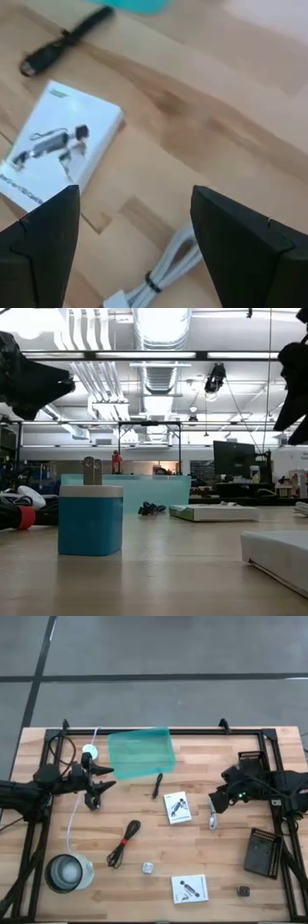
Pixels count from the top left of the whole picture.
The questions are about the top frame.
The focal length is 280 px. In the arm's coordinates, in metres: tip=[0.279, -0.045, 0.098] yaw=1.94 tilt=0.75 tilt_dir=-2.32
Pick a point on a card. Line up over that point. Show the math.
Card: at (59, 150)
Spot straight below the gripper: (187, 219)
Error right in the image ≈ -0.104 m
Error up in the image ≈ 0.062 m
Image right, in the arm's axes = (cos(yaw), sin(yaw)) = (cos(1.94), sin(1.94)) = (-0.361, 0.933)
Image up, in the arm's axes = (-sin(yaw), cos(yaw)) = (-0.933, -0.361)
Move = error right × image right + error up × image up = -0.104 × (-0.361, 0.933) + 0.062 × (-0.933, -0.361) = (-0.020, -0.119) m
Target = tip + move = (0.279, -0.045) + (-0.020, -0.119) = (0.259, -0.164) m
Length of the move = √((-0.020)² + (-0.119)²) = 0.121 m
Lined up to begin with (within 0.02 m)? 0.121 ≥ 0.02, so no
